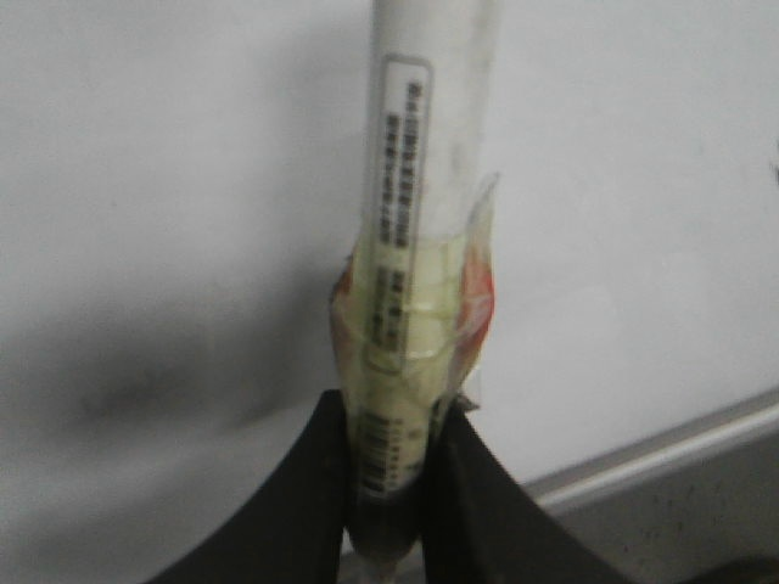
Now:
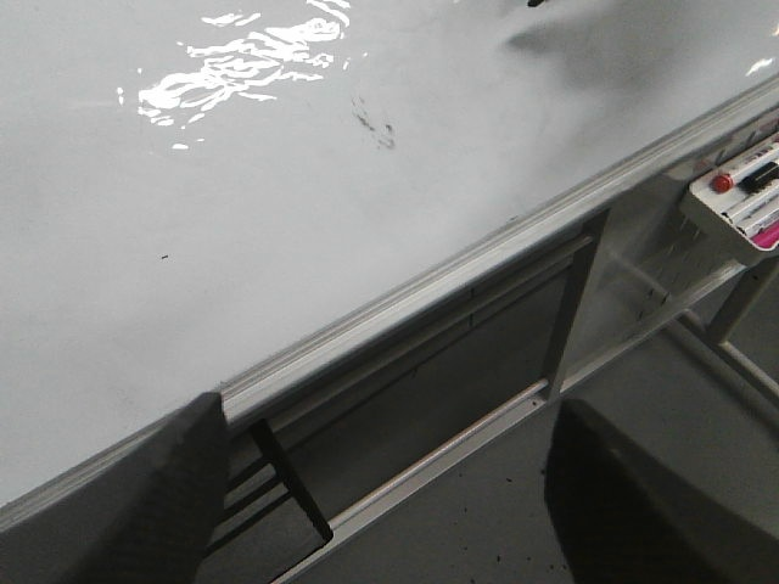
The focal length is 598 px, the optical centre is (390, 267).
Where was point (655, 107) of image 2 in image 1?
out of view
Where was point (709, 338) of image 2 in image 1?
out of view
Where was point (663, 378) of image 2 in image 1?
out of view
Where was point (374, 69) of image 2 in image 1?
out of view
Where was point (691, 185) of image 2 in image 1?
out of view
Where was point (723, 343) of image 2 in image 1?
out of view
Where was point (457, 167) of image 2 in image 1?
out of view
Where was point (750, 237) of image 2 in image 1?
out of view
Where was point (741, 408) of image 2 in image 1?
out of view
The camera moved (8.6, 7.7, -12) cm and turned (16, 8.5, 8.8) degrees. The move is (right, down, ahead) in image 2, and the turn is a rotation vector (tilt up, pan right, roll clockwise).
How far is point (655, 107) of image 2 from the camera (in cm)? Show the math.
Match in image 1: out of view, so can't triangulate
Depth by eye ~ 35.7 cm
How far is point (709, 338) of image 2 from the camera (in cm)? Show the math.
Match in image 1: out of view, so can't triangulate
Depth by eye ~ 114.4 cm
